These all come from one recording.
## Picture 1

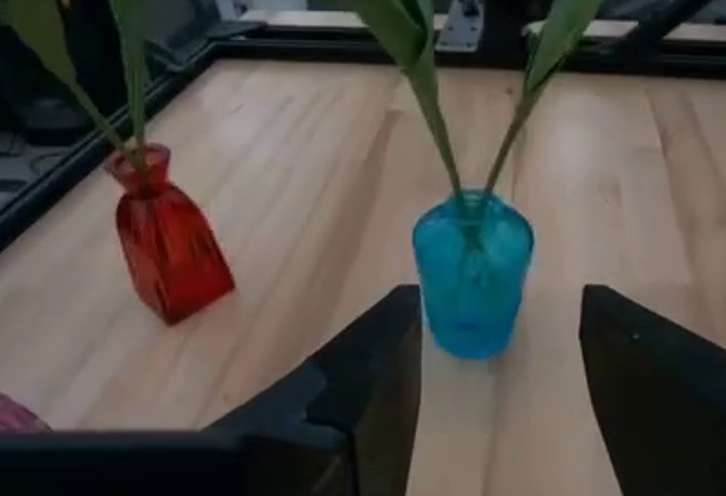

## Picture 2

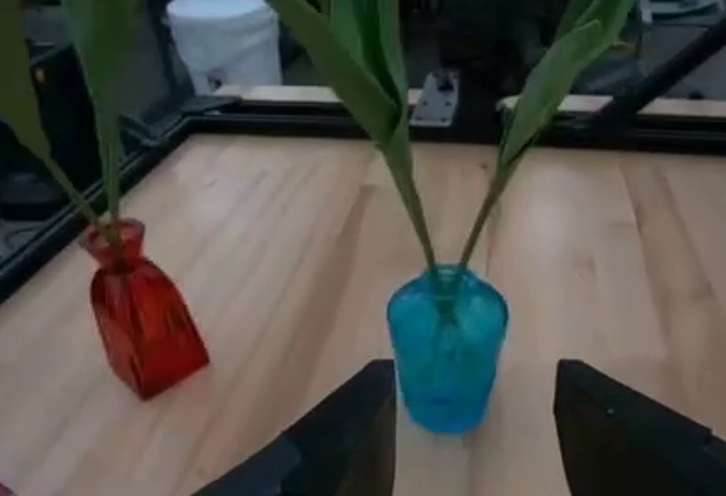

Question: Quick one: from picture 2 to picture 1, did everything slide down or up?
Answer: up

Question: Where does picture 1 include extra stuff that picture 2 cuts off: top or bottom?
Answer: bottom

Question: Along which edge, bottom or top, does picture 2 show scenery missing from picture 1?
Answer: top

